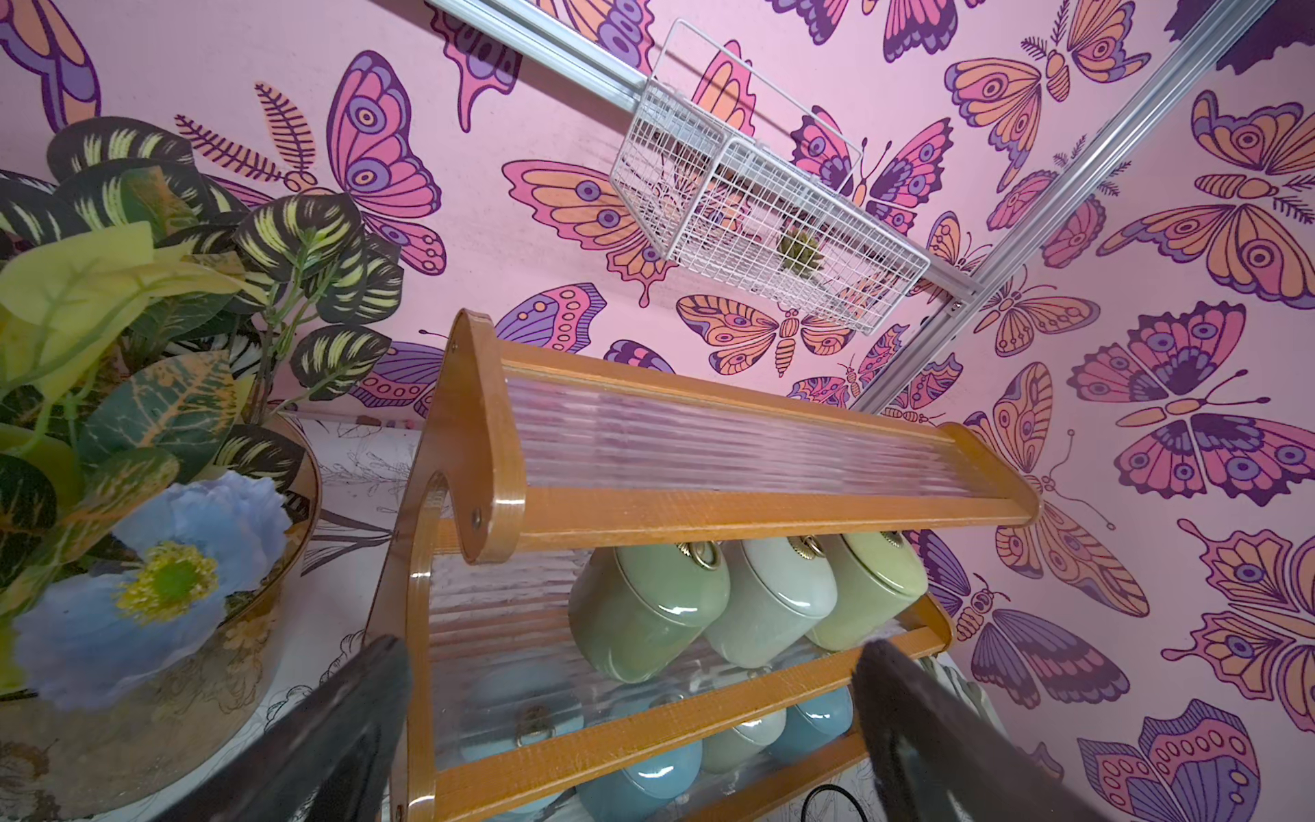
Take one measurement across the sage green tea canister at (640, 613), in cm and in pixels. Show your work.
Actual size ≈ 9.2 cm
Edge pixels: (568, 617), (724, 609)
Size in the image = √((724 - 568)² + (617 - 609)²) = 156 px
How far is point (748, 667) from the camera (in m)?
0.32
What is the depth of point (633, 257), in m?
0.54
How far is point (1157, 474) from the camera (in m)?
0.58
